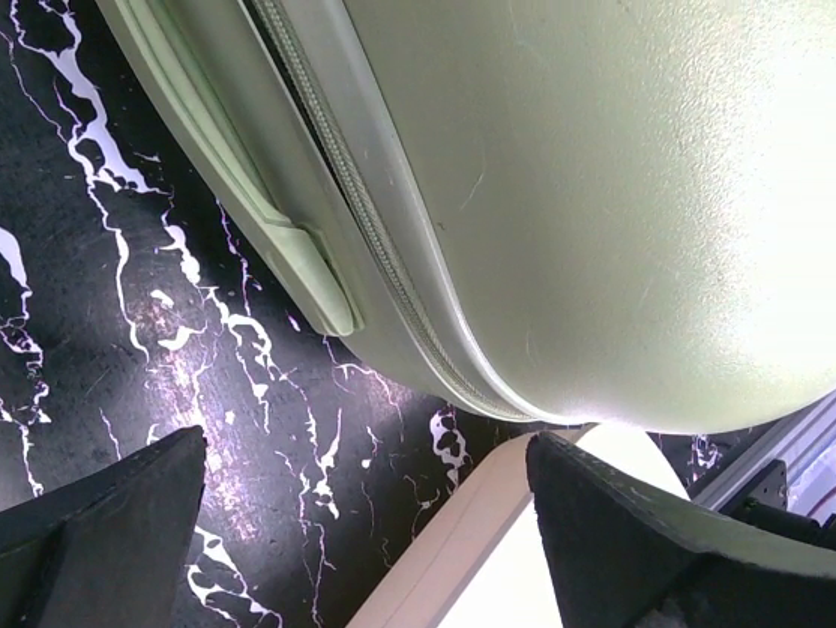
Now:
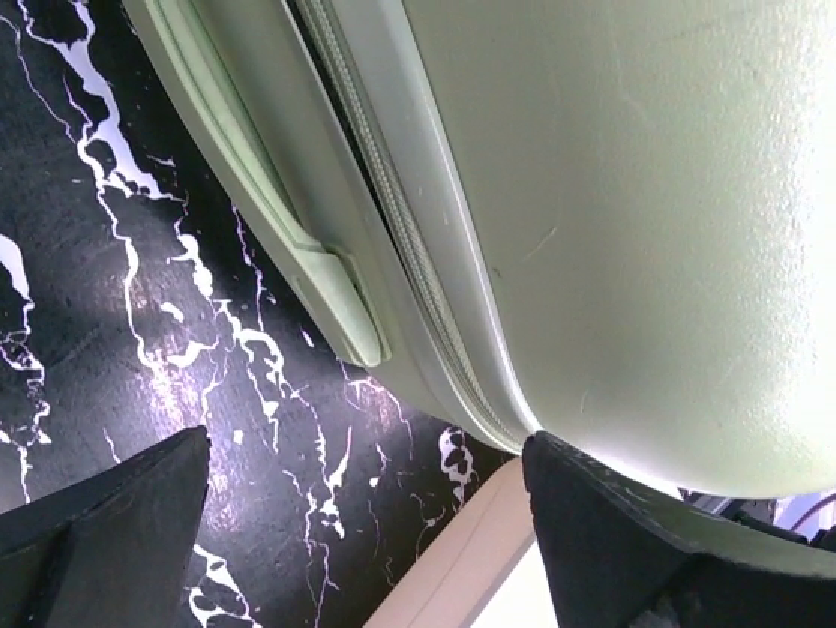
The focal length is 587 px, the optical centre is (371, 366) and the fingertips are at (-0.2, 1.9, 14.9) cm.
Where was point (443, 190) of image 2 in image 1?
[386, 151]
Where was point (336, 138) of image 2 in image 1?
[293, 116]
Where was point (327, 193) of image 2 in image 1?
[291, 169]
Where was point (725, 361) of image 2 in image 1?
[640, 284]
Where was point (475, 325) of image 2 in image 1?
[428, 280]
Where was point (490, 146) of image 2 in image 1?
[419, 103]
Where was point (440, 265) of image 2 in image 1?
[390, 224]
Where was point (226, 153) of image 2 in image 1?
[197, 137]
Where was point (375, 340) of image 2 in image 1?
[348, 311]
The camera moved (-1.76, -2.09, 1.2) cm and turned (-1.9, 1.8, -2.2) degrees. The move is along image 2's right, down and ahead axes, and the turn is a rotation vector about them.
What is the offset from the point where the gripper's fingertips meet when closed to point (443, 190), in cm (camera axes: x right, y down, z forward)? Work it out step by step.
Match in image 1: (386, 151)
Lens distortion: small
Corrected for the turn = (386, 151) rotated by (1.9, -1.8, 2.2) degrees = (376, 129)
Shift in x = 376 - 443 = -67 px
Pixels from centre = 376 - 371 = 5 px
Depth = (focal length * move right - pixels from centre * move ahead) / shift = (587 * (-1.76) - 5 * 1.2) / (-67) = (-1033.12 - 6) / (-67) = -1039.12 / (-67) = 15.5 cm
Right of the camera = (x - centre x) * depth / focal length = (443 - 371) * 15.5 / 587 = 1.9 cm
Down from the camera = (y - centre y) * depth / focal length = (190 - 366) * 15.5 / 587 = -4.6 cm
From the fingertips = (right, down, depth) - fingertips = (1.9, -4.6, 15.5) - (-0.2, 1.9, 14.9) = (2.1, -6.5, 0.6) cm
Would closing now pinch that exact spot? no
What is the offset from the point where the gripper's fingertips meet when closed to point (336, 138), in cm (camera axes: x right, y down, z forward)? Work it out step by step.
Match in image 1: (293, 116)
Lens distortion: small
Corrected for the turn = (293, 116) rotated by (1.9, -1.8, 2.2) degrees = (283, 88)
Shift in x = 283 - 336 = -53 px
Pixels from centre = 283 - 371 = -88 px
Depth = (focal length * move right - pixels from centre * move ahead) / shift = (587 * (-1.76) - (-88) * 1.2) / (-53) = (-1033.12 - (-105.6)) / (-53) = -927.52 / (-53) = 17.5 cm
Right of the camera = (x - centre x) * depth / focal length = (336 - 371) * 17.5 / 587 = -1.0 cm
Down from the camera = (y - centre y) * depth / focal length = (138 - 366) * 17.5 / 587 = -6.8 cm
From the fingertips = (right, down, depth) - fingertips = (-1.0, -6.8, 17.5) - (-0.2, 1.9, 14.9) = (-0.8, -8.7, 2.6) cm
Would closing now pinch that exact spot? no
